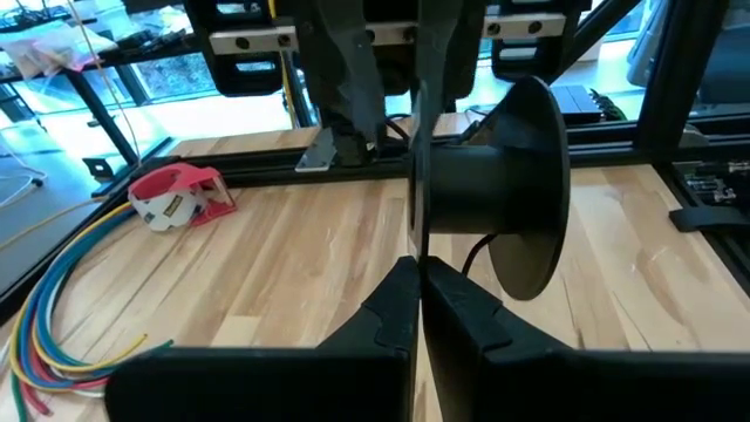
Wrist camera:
Would the red tape dispenser be left of centre in a horizontally flipped copy of this image?
=> no
Mirror this picture across its vertical midline: is the red tape dispenser now left or right of centre?
=> right
If the hand sits mid-frame, which side of it, right or left, has less room to spare because of the spool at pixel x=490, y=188?
=> right
